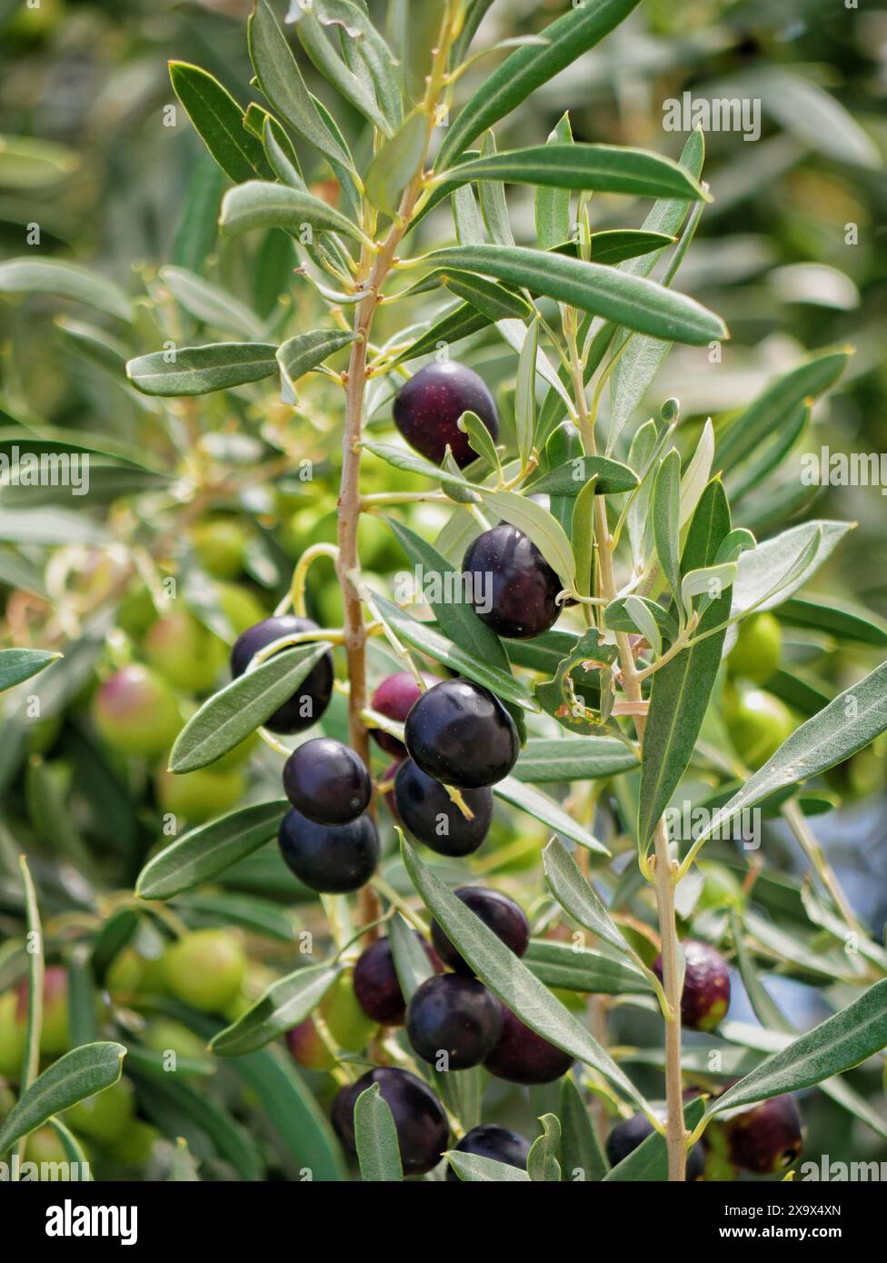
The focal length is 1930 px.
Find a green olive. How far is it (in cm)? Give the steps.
Pixel: (136, 711)
Edges: (112, 676), (164, 751)
Apparent size = sqrt((164 - 112)^2 + (751 - 676)^2) = 91 px
Physical size: about 2.1 cm
Distance from the camera = focal length * physical size / apparent size = 1930 * 2.1 / 91 = 44.5 cm
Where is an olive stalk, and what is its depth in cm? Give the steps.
Pixel: (661, 829)
Edges: (573, 330), (680, 1176)
Apparent size = sqrt((680 - 573)^2 + (1176 - 330)^2) = 853 px
Physical size: about 13.7 cm
Distance from the camera = focal length * physical size / apparent size = 1930 * 13.7 / 853 = 31.0 cm
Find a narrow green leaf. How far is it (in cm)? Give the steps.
Pixel: (683, 677)
Edges: (643, 846), (719, 482)
Apparent size = sqrt((719 - 643)^2 + (846 - 482)^2) = 372 px
Physical size: about 5.9 cm
Distance from the camera = focal length * physical size / apparent size = 1930 * 5.9 / 372 = 30.6 cm
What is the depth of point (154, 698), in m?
0.45
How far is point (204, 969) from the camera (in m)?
0.43
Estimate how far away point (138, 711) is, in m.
0.45
